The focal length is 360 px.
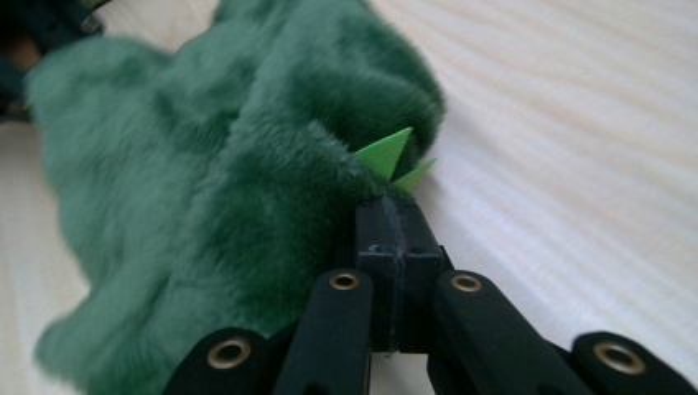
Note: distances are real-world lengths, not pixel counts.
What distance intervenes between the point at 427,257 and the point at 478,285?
0.011m

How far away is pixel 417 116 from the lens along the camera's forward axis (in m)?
0.115

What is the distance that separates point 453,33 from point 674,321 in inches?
6.01

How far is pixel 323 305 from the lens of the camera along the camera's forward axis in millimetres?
62

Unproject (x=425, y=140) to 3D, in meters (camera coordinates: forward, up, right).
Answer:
(0.127, 0.020, 0.027)

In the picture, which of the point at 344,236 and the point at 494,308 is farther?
the point at 344,236

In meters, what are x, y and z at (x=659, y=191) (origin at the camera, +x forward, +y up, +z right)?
(0.130, 0.002, 0.114)

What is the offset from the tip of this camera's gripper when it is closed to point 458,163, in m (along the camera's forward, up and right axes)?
(0.039, 0.021, 0.038)

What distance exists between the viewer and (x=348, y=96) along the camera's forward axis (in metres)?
0.105

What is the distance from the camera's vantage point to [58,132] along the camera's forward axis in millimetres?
127

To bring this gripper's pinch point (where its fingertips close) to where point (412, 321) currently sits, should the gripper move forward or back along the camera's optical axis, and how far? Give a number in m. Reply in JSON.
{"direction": "back", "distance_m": 0.036}

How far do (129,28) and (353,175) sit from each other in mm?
252

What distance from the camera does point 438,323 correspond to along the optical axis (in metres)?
0.068

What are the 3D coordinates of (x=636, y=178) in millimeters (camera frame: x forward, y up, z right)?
(134, 7, 108)

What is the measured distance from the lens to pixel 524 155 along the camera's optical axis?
14.7 cm

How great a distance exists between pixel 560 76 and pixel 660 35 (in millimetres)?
48

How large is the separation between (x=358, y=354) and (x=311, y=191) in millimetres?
48

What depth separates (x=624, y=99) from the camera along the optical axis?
149 mm

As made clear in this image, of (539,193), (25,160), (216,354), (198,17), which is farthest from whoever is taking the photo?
(198,17)

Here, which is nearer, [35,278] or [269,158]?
[269,158]

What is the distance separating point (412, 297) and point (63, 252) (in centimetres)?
18.2

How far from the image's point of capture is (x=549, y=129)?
15.0 centimetres

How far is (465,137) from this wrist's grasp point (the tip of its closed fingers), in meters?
0.069

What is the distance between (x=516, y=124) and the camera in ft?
0.506

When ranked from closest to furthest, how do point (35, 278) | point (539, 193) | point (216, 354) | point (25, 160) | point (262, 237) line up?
point (216, 354)
point (262, 237)
point (539, 193)
point (35, 278)
point (25, 160)

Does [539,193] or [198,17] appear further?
[198,17]

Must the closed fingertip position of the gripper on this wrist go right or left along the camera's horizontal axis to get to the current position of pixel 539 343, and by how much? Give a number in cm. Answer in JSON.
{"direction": "right", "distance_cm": 2.0}
